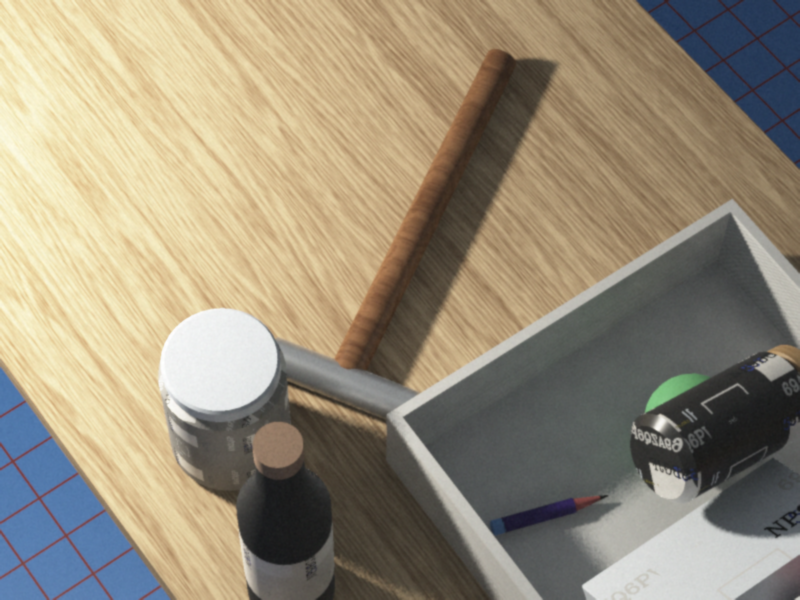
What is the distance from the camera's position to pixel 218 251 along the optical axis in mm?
1624

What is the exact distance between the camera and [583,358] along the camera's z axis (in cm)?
158.0

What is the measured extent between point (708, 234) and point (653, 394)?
0.130 metres

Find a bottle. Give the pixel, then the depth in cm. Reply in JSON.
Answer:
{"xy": [285, 522], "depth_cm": 134.5}

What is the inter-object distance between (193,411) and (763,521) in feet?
1.247

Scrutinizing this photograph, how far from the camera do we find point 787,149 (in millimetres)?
2566

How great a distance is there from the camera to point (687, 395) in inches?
56.38

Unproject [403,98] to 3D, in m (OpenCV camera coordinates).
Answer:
(0.003, -0.156, 1.690)

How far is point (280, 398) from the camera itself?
4.773 ft

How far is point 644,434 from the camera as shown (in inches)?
56.02

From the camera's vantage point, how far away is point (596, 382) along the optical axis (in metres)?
1.571

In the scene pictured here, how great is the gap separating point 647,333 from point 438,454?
0.181m

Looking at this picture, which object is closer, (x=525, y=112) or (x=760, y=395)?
(x=760, y=395)

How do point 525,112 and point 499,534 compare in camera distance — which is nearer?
point 499,534

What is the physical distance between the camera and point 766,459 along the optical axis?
1543mm

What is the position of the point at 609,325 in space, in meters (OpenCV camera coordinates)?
(0.152, 0.018, 1.585)

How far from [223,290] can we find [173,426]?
0.544ft

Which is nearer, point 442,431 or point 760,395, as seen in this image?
point 760,395
